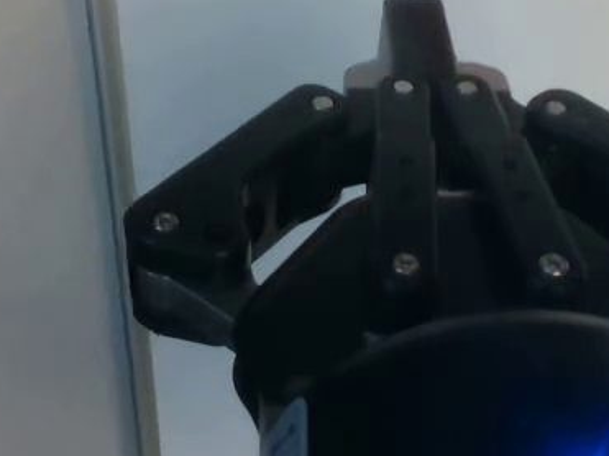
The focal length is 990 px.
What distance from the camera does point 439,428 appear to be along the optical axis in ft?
0.356

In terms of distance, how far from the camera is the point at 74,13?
0.375 m

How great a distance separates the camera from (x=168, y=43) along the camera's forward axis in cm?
37.4

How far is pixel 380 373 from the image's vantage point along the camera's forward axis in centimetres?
11.9

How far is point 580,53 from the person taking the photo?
354 millimetres

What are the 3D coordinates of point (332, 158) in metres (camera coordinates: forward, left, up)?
(0.182, -0.005, 0.013)

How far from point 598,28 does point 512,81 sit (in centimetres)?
3.4

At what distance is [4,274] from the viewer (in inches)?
17.75

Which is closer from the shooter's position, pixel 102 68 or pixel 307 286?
pixel 307 286

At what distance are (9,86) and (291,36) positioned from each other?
0.388 ft

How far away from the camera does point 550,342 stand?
0.385 feet

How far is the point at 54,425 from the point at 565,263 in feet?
1.343

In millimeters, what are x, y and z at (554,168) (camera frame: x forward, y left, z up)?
(183, -45, 11)

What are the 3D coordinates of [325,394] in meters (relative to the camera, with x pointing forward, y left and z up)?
(0.120, -0.003, -0.020)

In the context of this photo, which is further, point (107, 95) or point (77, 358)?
point (77, 358)

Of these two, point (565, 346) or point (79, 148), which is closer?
point (565, 346)

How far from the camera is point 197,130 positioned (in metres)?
0.393

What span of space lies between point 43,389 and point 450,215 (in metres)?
0.376

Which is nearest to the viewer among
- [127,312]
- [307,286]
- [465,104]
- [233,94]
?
[307,286]

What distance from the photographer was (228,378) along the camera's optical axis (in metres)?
0.464

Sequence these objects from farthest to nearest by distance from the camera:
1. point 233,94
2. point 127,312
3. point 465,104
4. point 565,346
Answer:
point 127,312
point 233,94
point 465,104
point 565,346

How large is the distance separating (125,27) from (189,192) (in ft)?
0.750

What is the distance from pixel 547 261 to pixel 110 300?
0.340 metres
